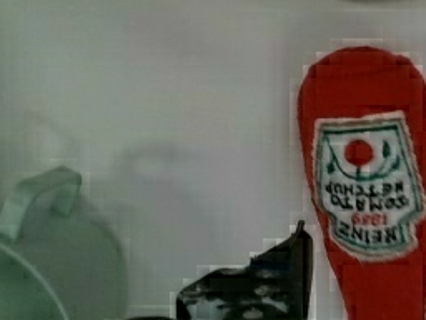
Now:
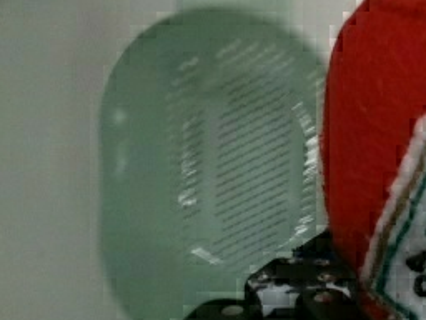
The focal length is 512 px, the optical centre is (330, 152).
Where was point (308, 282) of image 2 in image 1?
on the gripper
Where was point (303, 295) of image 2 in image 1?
on the gripper
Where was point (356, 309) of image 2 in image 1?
on the gripper
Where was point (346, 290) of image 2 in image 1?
on the gripper
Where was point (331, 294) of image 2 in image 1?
on the gripper
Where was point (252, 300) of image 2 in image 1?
on the gripper
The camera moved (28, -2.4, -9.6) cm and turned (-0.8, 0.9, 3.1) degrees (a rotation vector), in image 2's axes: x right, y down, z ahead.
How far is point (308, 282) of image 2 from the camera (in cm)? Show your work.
Match in image 1: it moves with the camera, so can't triangulate
Depth by eye ≈ 11.6 cm
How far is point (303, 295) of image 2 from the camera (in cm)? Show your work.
Match in image 1: it moves with the camera, so can't triangulate
Depth by eye ≈ 10.9 cm
